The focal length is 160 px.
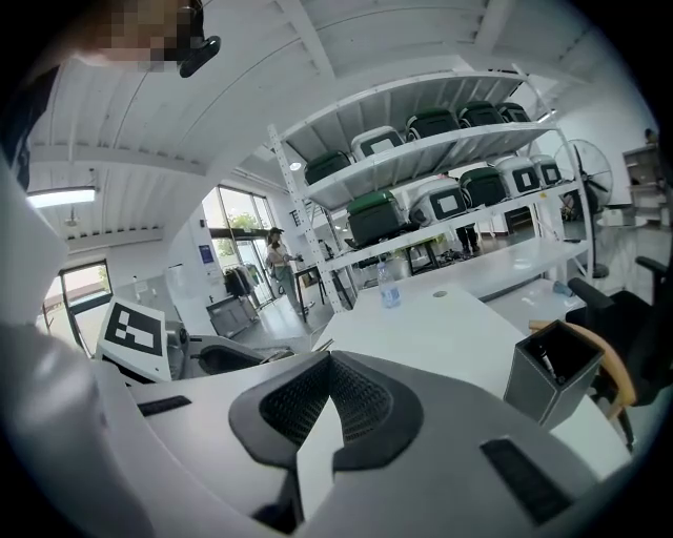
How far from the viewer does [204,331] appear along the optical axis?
7.382 ft

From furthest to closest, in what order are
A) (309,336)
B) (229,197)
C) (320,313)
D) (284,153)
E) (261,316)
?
(229,197), (261,316), (320,313), (309,336), (284,153)

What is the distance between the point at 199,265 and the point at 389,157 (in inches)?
150.64

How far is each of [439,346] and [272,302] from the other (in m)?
4.888

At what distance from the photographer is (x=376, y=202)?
77.0cm

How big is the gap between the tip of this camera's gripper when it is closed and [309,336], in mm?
1778

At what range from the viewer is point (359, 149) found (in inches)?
30.37

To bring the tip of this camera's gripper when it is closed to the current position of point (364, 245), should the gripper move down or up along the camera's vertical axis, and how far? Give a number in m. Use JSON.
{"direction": "up", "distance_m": 0.205}

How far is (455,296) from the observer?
1.633ft

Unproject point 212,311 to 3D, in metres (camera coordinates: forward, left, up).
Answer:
(2.512, 2.238, -0.721)

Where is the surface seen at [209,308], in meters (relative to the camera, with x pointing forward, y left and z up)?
(2.477, 2.279, -0.657)

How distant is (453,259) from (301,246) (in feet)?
18.075

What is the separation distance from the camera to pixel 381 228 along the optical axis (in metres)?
0.783

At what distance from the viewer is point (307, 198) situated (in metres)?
0.831

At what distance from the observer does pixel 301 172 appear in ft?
18.442

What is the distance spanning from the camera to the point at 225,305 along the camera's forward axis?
2.798 metres

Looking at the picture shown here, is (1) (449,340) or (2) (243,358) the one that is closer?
(2) (243,358)

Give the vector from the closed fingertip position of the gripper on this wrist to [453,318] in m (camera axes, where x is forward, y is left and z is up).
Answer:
(0.286, -0.361, -0.082)

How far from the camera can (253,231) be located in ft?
15.542

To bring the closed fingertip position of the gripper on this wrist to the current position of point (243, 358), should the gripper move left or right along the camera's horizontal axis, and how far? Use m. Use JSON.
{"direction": "left", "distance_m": 0.113}

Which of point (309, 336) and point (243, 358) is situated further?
point (309, 336)

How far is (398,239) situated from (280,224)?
573.3 cm

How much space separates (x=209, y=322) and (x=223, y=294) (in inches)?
36.32

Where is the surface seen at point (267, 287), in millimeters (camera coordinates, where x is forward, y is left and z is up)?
(4711, 2030, -451)

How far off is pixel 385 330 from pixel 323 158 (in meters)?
0.977

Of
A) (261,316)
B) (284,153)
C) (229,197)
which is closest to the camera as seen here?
(284,153)

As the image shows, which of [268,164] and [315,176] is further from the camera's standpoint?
[268,164]
